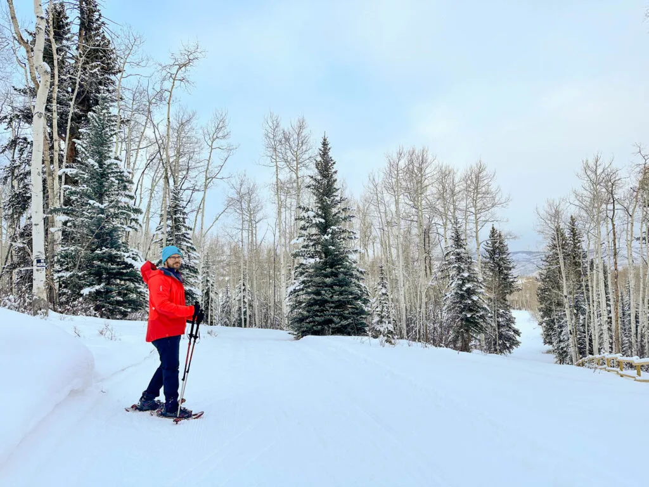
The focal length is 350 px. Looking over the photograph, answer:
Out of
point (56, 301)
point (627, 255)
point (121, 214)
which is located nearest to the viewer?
point (56, 301)

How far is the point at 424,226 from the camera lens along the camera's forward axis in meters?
27.6

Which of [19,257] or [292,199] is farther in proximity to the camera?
[292,199]

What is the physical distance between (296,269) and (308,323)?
8.25 ft

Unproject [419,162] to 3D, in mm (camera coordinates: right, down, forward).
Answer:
(6119, -5225, 22656)

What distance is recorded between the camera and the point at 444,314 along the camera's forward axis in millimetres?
20734

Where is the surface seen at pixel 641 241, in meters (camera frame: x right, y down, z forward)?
(18.88, -0.09, 21.02)

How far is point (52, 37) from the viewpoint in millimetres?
10594

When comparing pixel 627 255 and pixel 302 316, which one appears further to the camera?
pixel 627 255

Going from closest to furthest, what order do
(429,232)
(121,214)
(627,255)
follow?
1. (121,214)
2. (627,255)
3. (429,232)

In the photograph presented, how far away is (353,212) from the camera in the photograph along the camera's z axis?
103ft

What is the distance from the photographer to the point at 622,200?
72.5 feet

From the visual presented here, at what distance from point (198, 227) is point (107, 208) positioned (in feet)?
76.1

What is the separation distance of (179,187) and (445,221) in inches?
675

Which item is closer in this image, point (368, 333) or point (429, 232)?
point (368, 333)

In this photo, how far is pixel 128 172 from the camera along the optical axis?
13852 mm

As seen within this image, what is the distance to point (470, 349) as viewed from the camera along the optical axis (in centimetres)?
2031

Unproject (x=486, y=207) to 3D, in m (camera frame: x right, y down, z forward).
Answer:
(11.04, -2.44, 24.08)

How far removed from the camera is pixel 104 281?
12219 mm

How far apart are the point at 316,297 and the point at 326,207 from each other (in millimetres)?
3865

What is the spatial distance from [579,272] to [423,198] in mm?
15842

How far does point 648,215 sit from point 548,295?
12494 millimetres

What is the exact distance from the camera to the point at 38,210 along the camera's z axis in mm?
8258
